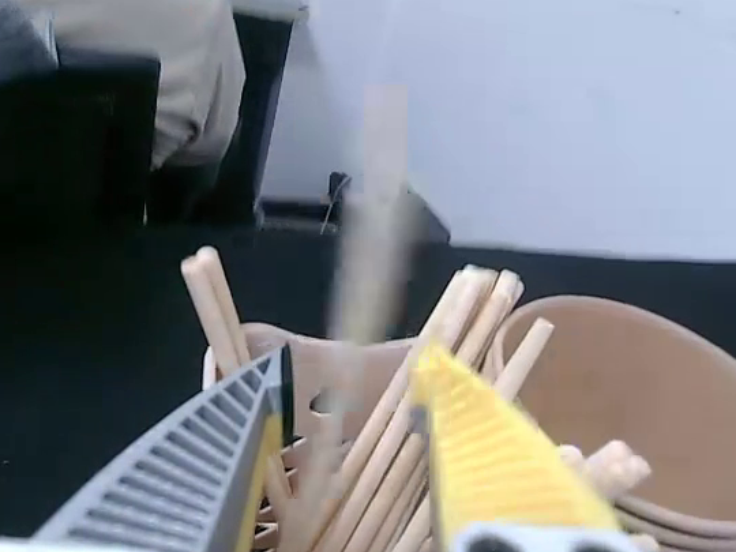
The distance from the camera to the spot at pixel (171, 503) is 87 mm.
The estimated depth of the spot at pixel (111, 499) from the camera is 86 mm.
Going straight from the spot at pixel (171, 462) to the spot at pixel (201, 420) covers 12 mm.
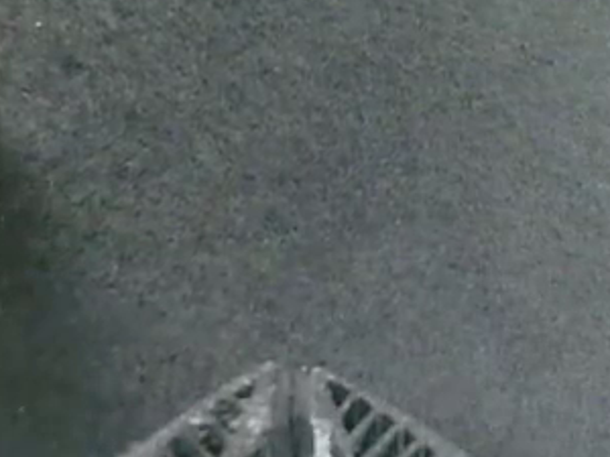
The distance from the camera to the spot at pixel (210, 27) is 255 mm.
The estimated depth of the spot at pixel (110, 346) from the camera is 211 mm.
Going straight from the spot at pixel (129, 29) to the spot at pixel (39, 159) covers 45 mm.
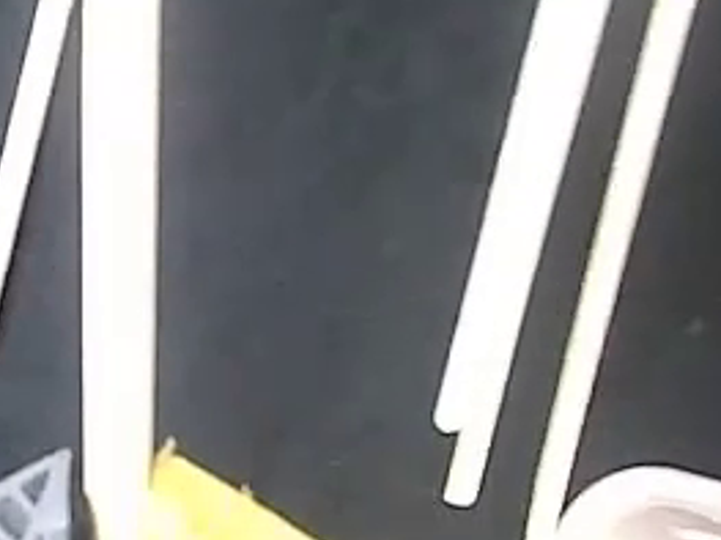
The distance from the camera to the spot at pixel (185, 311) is 274 mm.
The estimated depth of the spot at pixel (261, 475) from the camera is 279 mm.
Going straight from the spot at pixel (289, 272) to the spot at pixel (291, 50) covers 49 mm.
